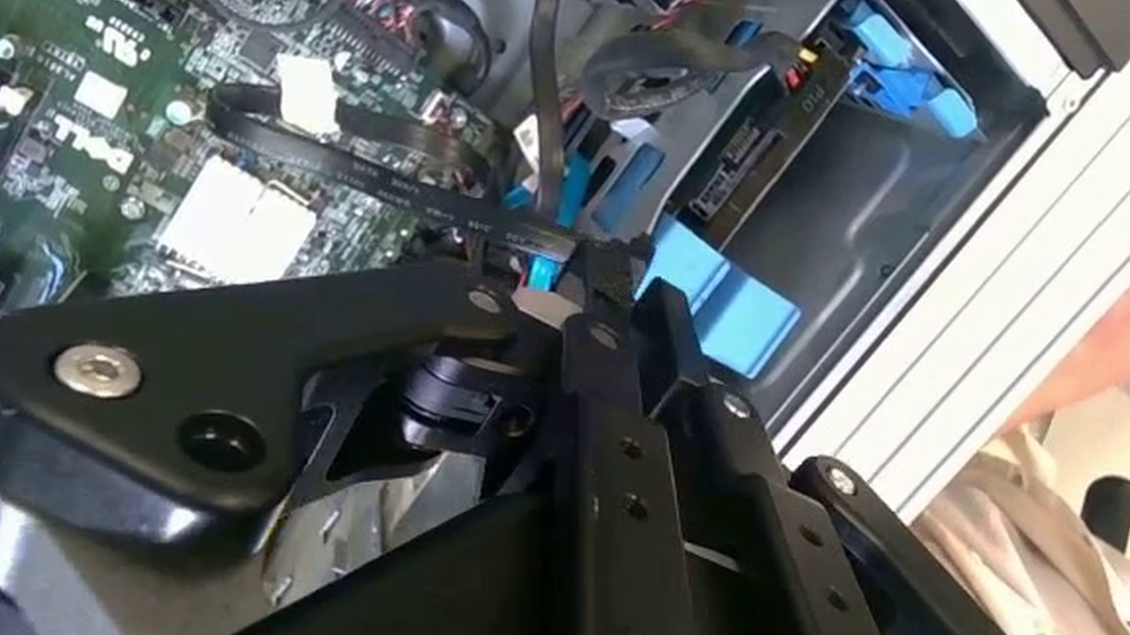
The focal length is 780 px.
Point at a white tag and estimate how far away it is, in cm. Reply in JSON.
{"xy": [308, 89], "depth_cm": 19.2}
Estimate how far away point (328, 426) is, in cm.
9.3
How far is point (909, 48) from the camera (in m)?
0.206
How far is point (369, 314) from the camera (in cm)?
9.6
